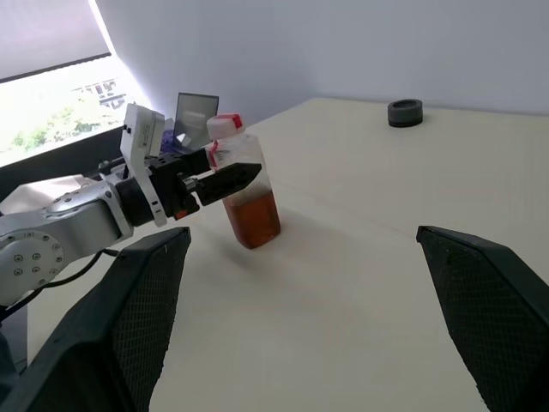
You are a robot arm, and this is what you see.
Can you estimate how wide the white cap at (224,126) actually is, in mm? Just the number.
38
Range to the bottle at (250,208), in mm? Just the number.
407
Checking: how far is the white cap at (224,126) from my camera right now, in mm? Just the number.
372
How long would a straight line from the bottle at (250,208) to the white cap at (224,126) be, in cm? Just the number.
10.0
